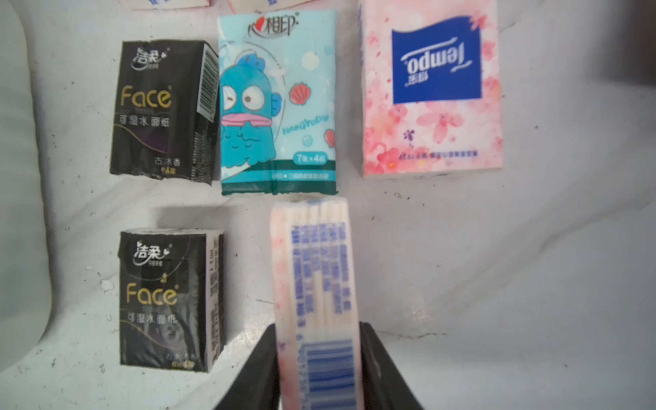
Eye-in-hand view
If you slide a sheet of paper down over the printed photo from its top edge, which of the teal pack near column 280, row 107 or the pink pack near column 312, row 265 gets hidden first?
the teal pack
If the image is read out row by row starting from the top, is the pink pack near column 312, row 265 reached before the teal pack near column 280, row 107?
no
